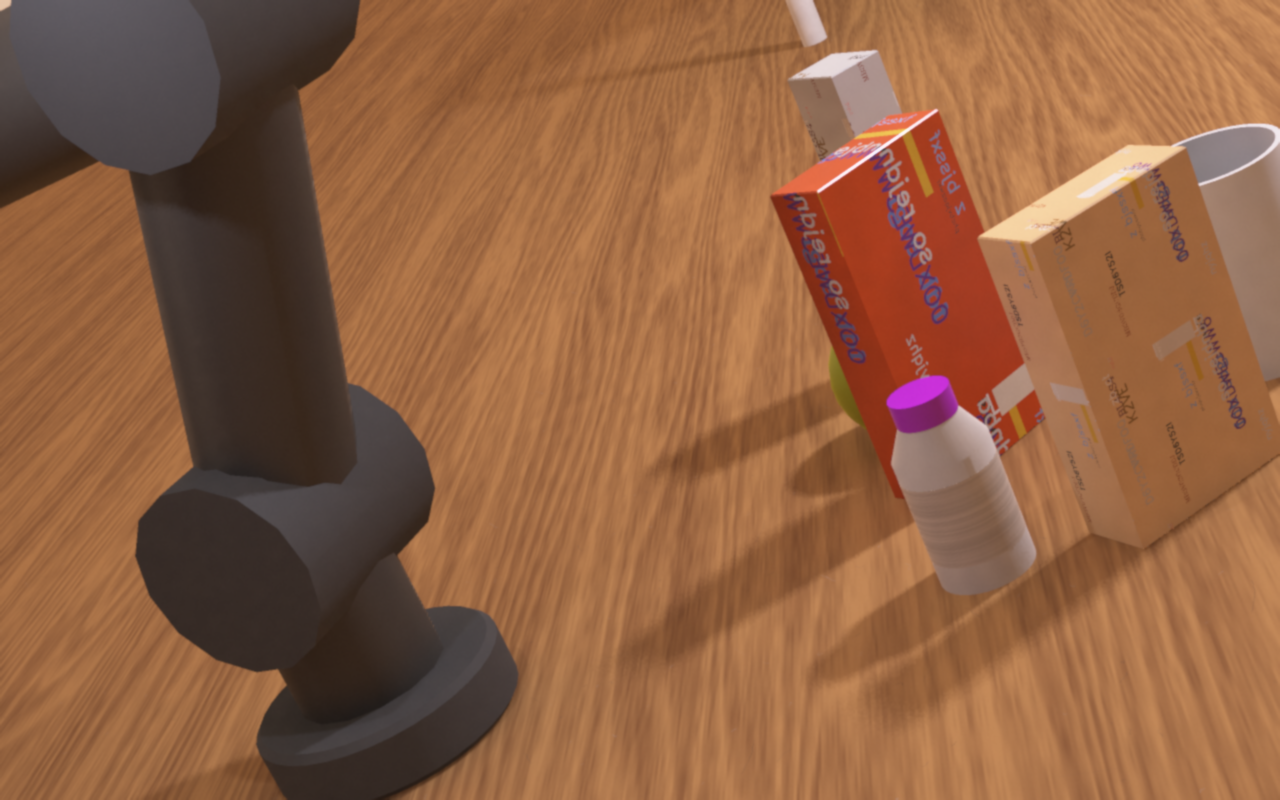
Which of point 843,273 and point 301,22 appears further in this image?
point 843,273

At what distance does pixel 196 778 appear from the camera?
1076 mm

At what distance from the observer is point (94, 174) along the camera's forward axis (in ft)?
12.818

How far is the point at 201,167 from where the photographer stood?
33.25 inches

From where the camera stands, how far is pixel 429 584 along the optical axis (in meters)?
1.192

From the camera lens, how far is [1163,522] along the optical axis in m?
0.878

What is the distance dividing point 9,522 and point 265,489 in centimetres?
90.9

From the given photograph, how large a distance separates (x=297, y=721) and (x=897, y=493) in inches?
13.18

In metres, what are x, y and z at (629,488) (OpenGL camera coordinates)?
(-0.006, -0.055, -1.199)

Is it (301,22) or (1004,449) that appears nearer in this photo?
(301,22)

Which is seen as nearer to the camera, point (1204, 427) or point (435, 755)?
point (1204, 427)

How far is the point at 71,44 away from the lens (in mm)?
813

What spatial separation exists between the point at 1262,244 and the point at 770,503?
0.303m

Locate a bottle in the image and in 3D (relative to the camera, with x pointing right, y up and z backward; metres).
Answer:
[957, 490], at (0.144, -0.041, -0.882)

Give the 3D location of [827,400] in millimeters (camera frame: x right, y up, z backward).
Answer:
(115, 0, -1195)

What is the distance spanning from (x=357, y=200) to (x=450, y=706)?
1.571 m

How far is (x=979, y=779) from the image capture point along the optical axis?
2.522 feet

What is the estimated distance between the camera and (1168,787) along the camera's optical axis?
0.715m
